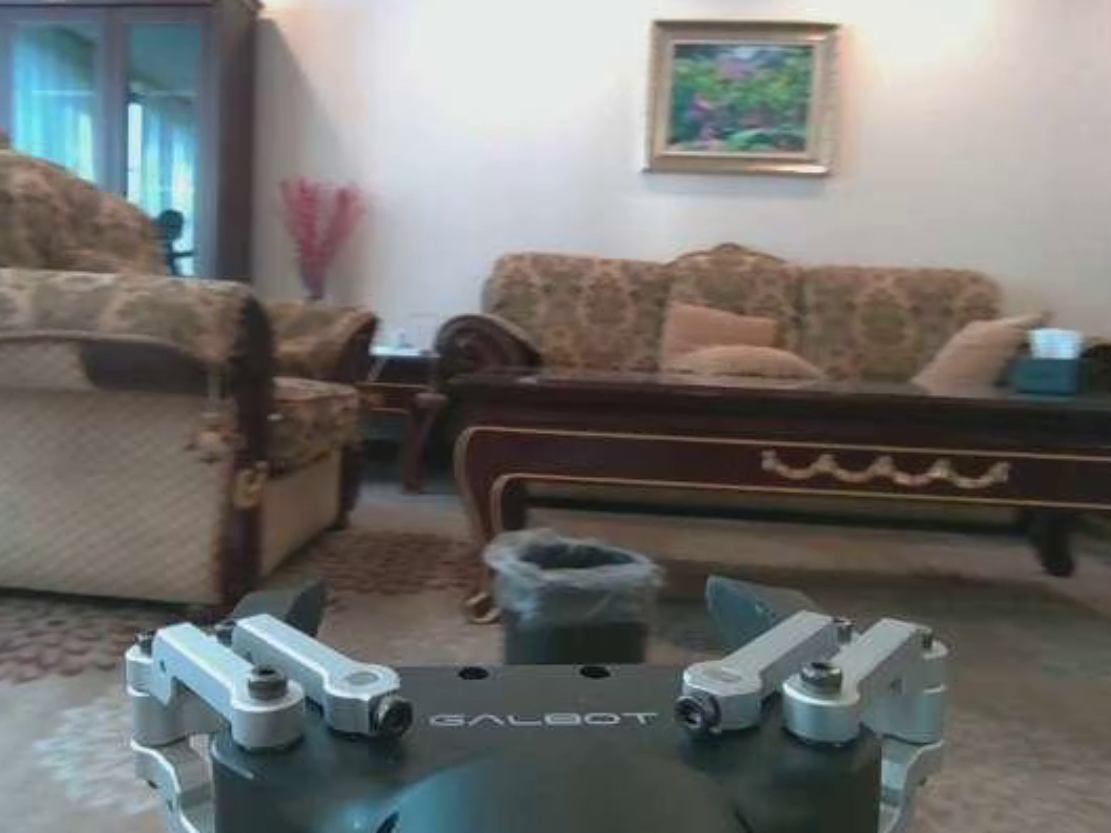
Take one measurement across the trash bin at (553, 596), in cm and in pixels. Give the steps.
True size ≈ 23.2 cm
Edges: (493, 596), (657, 596)
Apparent size = 657 - 493 = 164 px
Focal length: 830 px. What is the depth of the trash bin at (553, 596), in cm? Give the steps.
Depth = focal length · true size / apparent size = 830 · 23.2 / 164 = 117.4 cm
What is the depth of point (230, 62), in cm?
357.0
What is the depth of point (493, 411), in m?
1.676
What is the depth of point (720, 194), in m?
3.666
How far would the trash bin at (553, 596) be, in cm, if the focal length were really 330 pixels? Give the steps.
Depth = focal length · true size / apparent size = 330 · 23.2 / 164 = 46.7 cm
